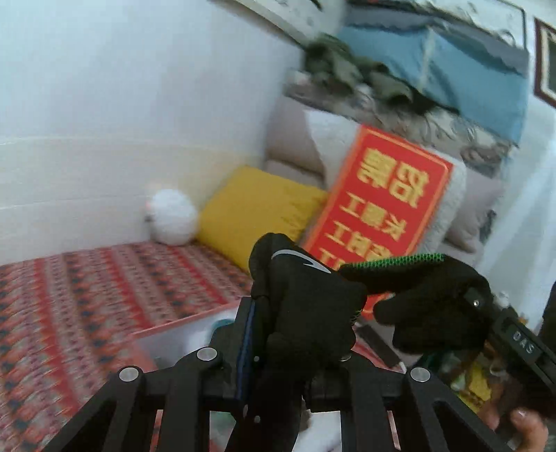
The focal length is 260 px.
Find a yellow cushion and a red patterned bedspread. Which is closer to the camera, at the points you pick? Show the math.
Yellow cushion: at (257, 216), depth ~ 83.2 cm
Red patterned bedspread: at (87, 296), depth ~ 44.7 cm
Compare the depths: 44.7 < 83.2
Answer: red patterned bedspread
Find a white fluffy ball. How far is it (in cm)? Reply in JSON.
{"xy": [172, 220], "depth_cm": 73.9}
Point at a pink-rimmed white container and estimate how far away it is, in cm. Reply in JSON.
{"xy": [181, 325], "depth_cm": 37.5}
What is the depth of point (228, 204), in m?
0.88
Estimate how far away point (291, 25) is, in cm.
80.6
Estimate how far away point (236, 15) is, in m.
0.64
